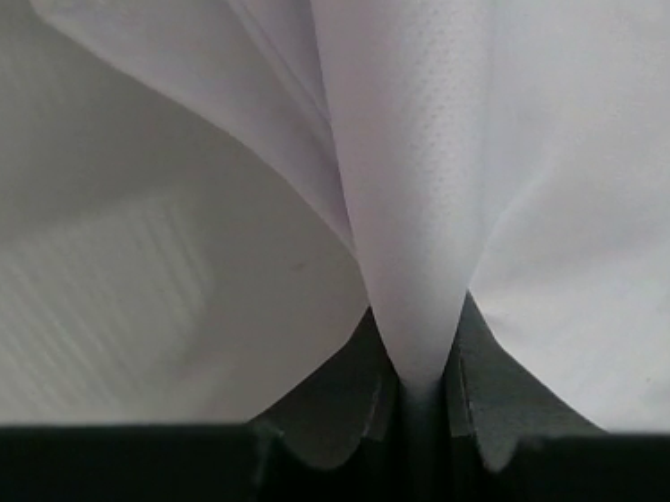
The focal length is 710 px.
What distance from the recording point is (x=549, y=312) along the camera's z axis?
20.3cm

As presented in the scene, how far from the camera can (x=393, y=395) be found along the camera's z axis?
0.090m

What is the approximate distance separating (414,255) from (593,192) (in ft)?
0.393

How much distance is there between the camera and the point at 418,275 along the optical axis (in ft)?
0.323

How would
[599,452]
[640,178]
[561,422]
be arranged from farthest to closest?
[640,178] → [561,422] → [599,452]

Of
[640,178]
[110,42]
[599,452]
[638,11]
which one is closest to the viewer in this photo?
[599,452]

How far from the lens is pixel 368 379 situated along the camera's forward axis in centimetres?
9.4

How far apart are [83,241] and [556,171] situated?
0.407 feet

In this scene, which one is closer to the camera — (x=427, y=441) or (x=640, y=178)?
(x=427, y=441)

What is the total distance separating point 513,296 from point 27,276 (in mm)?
124

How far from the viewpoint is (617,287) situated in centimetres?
22.3

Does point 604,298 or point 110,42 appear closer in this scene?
point 110,42

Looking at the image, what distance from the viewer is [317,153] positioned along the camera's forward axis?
0.568ft

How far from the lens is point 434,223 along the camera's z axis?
97 mm

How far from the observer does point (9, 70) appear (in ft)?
0.546

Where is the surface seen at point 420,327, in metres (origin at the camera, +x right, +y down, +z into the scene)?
(0.012, 0.011, 0.100)

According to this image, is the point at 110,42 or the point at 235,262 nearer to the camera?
the point at 110,42

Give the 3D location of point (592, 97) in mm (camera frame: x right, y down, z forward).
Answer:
(71, -42, 185)

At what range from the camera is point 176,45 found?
16.1cm

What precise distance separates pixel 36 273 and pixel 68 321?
16mm

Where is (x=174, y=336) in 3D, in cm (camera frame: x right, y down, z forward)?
(-4.4, 2.3, 20.4)

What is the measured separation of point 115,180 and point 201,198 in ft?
0.070

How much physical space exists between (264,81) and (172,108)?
28mm
